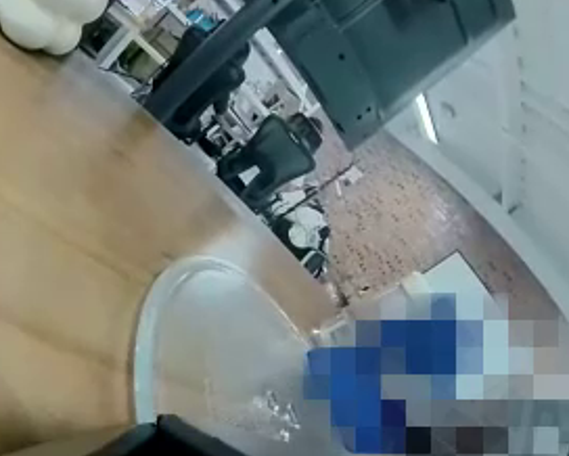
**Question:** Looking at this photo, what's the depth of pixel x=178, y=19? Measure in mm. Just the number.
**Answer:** 2382

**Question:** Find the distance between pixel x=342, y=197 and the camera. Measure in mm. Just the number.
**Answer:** 4055

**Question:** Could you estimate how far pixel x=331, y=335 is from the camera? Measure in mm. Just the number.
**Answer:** 451

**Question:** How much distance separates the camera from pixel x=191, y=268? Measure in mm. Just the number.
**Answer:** 209

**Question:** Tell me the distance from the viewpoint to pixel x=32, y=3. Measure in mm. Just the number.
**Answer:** 179

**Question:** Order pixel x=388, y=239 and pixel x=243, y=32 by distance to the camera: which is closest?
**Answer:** pixel x=243, y=32

